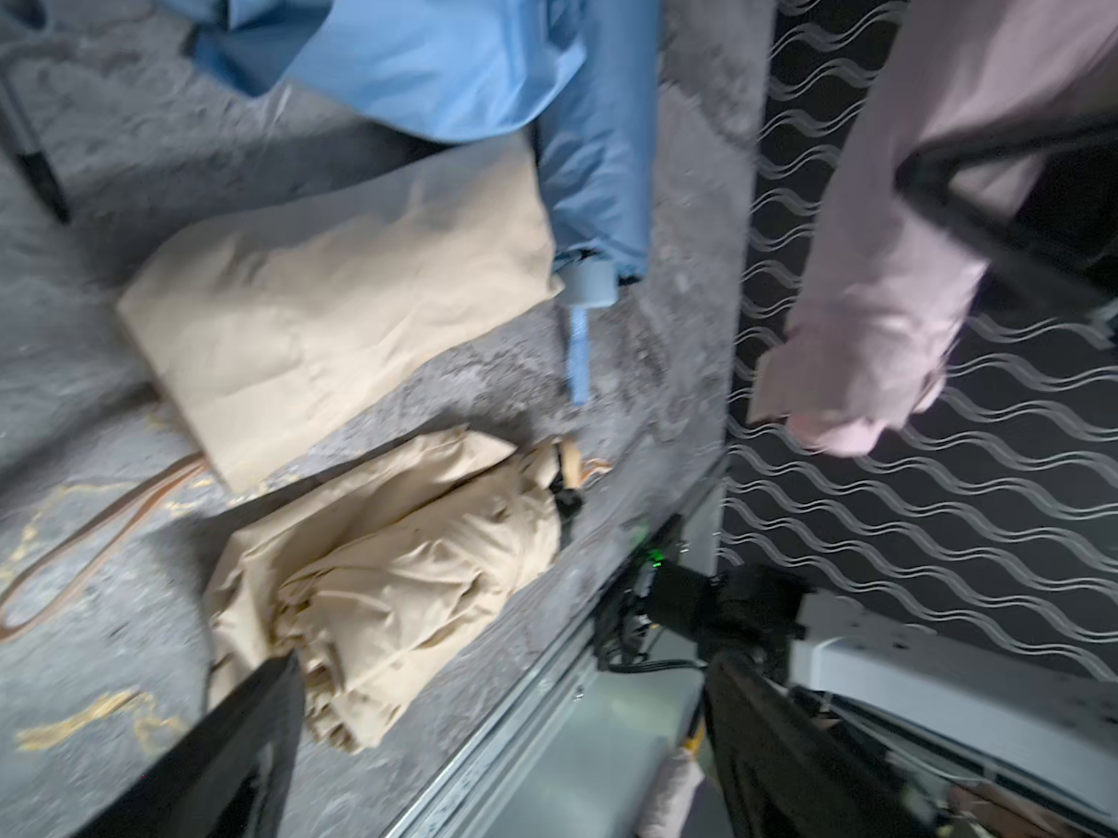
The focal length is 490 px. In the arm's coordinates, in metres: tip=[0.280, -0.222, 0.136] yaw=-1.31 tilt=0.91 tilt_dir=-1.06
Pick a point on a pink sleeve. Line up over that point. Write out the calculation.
Pink sleeve: pixel (985, 61)
Going straight down, the gripper lands at: (225, 498)
Offset right in the image ~ 0.166 m
Offset up in the image ~ 0.131 m
Image right, in the arm's axes = (cos(yaw), sin(yaw)) = (cos(-1.31), sin(-1.31)) = (0.258, -0.966)
Image up, in the arm's axes = (-sin(yaw), cos(yaw)) = (0.966, 0.258)
Move = offset right * image right + offset up * image up = 0.166 * (0.258, -0.966) + 0.131 * (0.966, 0.258) = (0.169, -0.127) m
Target = tip + move = (0.280, -0.222) + (0.169, -0.127) = (0.449, -0.349) m
Length of the move = sqrt(0.169**2 + (-0.127)**2) = 0.211 m
Already lined up (within 0.02 m)? 0.211 >= 0.02, so no
